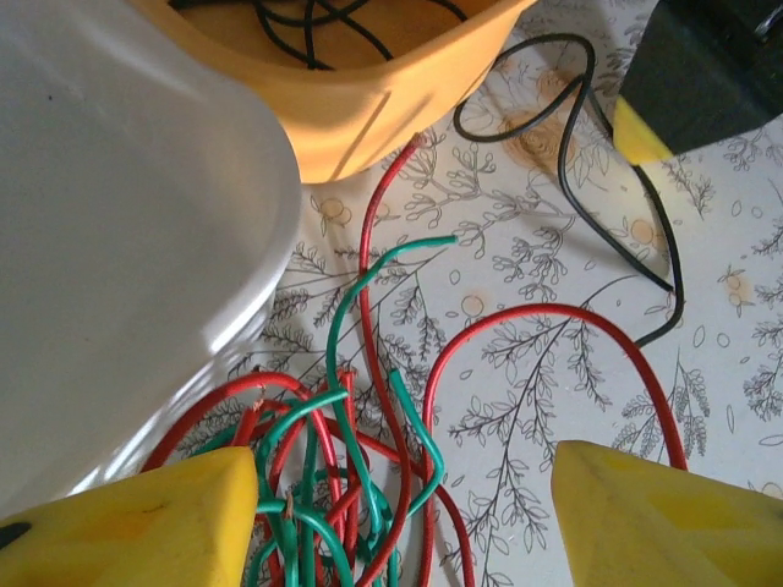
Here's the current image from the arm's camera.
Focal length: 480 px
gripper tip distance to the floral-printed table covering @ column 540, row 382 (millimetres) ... 101
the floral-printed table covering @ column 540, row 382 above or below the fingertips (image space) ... above
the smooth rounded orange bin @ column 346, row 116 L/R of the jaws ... left
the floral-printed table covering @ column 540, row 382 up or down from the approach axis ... down
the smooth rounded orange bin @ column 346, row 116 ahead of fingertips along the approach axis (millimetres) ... 91
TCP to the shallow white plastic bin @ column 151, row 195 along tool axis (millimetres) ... 109
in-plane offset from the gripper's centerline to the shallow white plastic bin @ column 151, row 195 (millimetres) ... left by 95, then up by 27
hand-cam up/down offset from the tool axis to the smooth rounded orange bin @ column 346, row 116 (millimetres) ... up by 57
